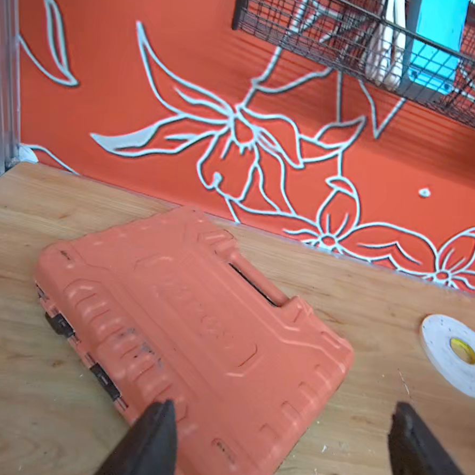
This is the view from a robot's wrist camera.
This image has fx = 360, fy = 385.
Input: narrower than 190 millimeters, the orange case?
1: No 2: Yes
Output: 1: No
